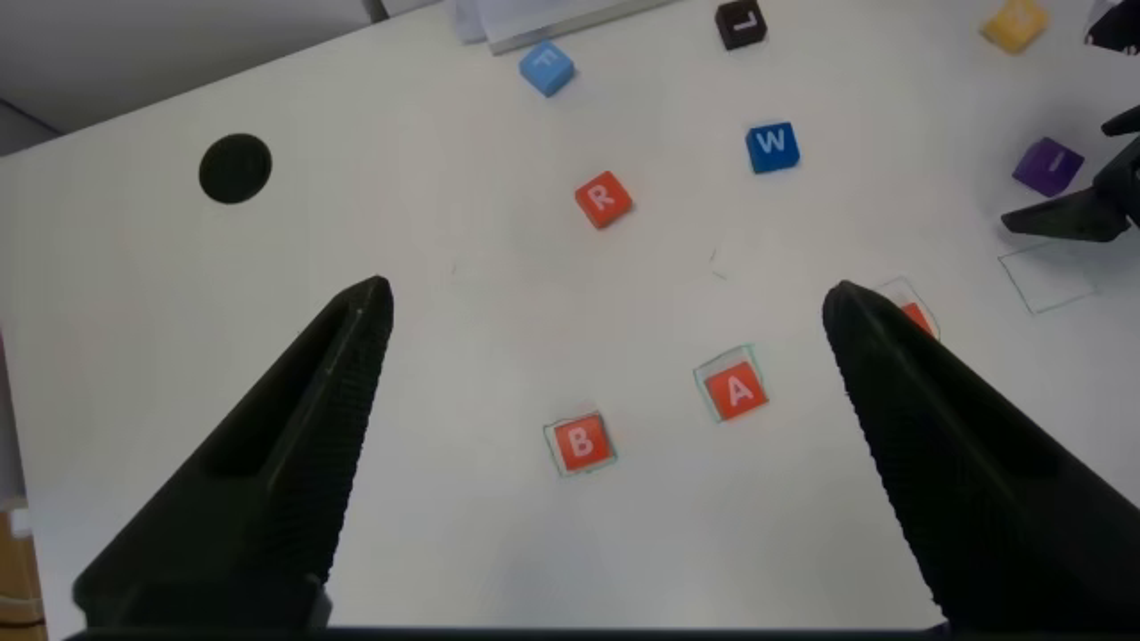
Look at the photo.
With 12 o'clock as straight ahead, which is closer to the direction of the yellow block seen at x=1023, y=27 for a viewer at the camera looking where it looks: 3 o'clock or 9 o'clock?
Answer:
3 o'clock
Going by the picture, should the yellow block seen at x=1023, y=27 be shifted left or right to make it more off-centre?
Answer:
right
Say someone nudges the purple block seen at x=1051, y=162 straight away from the middle of the picture. Would it slide right or left?
Answer:
right
